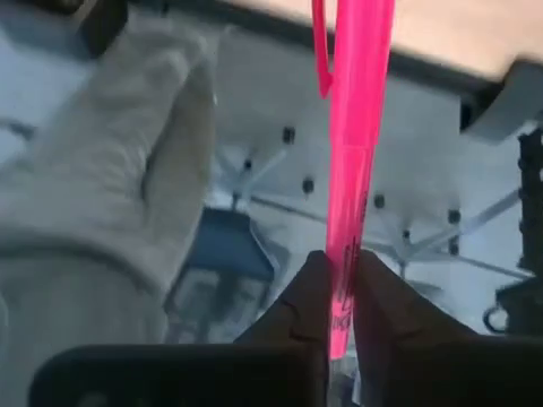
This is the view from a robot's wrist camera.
Quick one: depth of pixel (363, 110)?
Pixel (363, 110) sits about 7.7cm away.
Give the pixel coordinates of a pink marker.
(350, 170)
